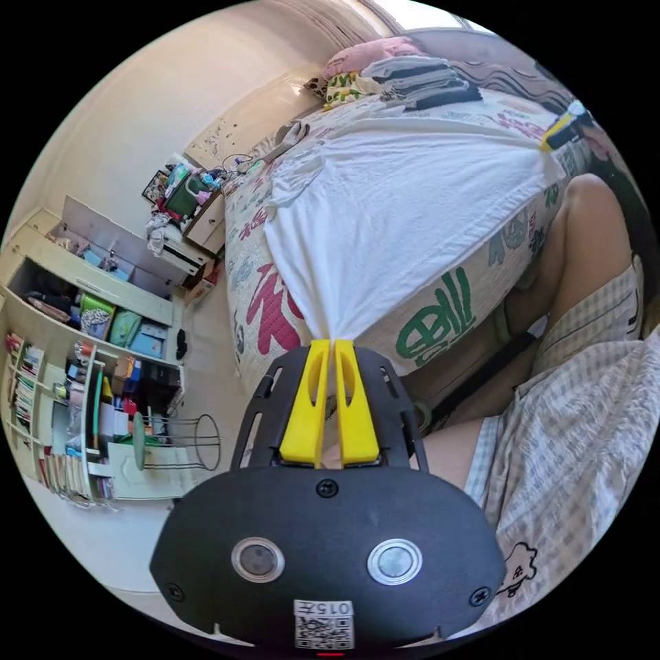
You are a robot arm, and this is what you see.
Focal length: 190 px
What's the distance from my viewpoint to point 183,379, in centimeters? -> 135 cm.
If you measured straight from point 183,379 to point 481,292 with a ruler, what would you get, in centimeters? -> 192 cm.
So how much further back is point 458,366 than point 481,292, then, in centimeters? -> 26 cm.
